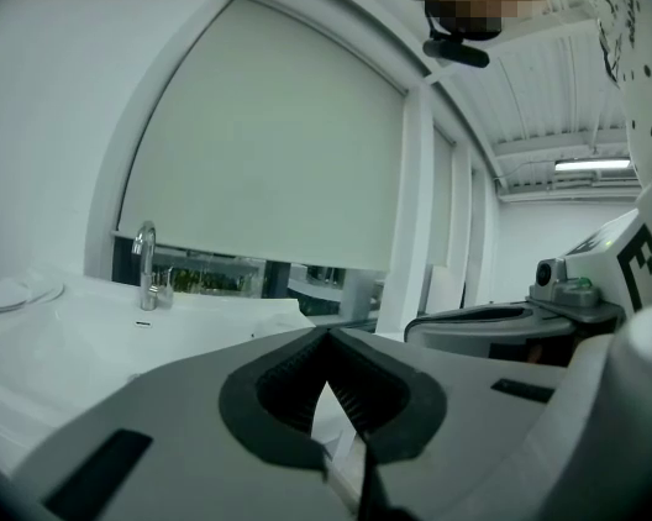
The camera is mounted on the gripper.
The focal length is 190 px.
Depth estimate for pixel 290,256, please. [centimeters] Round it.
90 cm
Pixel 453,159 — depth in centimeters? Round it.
182 cm
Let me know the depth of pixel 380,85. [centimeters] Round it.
104 cm
